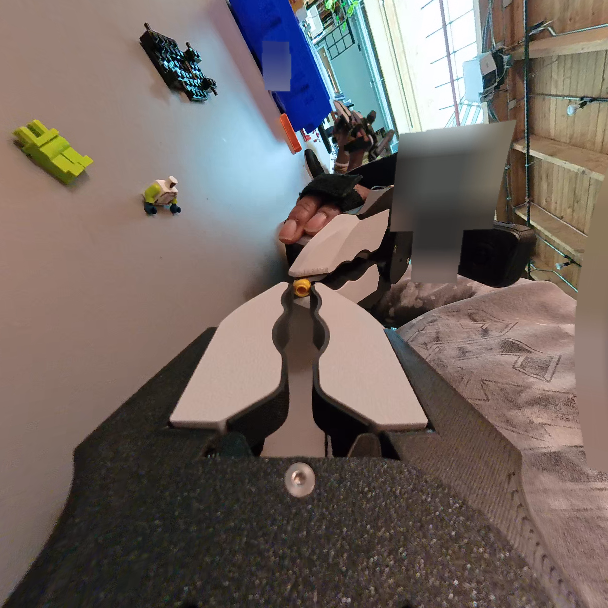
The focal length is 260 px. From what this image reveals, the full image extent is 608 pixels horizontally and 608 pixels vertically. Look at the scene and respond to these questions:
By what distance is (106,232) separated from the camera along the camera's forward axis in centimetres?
12.3

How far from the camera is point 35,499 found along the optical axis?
3.01 inches

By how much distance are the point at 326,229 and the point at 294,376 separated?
0.14m

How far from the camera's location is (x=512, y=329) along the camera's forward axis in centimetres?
27.3

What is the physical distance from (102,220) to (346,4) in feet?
22.43

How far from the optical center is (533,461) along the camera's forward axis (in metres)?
0.18

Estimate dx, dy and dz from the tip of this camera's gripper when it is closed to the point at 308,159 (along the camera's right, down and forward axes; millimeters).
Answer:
(15, -387, 558)

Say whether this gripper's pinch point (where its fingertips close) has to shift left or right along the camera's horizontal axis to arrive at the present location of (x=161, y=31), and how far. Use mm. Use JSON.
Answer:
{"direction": "left", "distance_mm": 127}

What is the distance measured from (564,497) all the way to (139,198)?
32.3cm

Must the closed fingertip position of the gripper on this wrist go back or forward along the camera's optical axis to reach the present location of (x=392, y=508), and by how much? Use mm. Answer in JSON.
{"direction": "back", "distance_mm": 98}

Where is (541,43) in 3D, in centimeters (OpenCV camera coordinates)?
(291.1, -318.7, 312.5)

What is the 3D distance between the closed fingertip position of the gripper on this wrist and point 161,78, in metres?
0.22

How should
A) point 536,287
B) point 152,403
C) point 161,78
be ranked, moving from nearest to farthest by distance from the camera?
point 152,403 < point 161,78 < point 536,287

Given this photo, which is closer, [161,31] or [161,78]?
[161,78]

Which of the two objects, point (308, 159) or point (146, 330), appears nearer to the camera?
point (146, 330)

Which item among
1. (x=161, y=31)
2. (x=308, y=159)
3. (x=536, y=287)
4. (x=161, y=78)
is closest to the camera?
(x=161, y=78)

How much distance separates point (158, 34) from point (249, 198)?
13.7 cm

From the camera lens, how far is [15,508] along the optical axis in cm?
7.3

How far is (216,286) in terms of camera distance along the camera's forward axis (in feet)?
0.59

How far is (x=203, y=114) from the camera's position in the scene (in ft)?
0.81

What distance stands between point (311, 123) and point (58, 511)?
0.75 m

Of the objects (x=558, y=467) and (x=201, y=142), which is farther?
(x=201, y=142)

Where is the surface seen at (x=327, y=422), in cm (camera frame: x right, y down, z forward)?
(0.7, 3.4, 7.2)

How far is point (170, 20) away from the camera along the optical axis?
0.25 meters

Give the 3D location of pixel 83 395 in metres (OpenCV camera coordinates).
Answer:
(-0.082, 0.034, 0.095)

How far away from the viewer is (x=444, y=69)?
455.9cm

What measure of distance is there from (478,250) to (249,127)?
33.0 centimetres
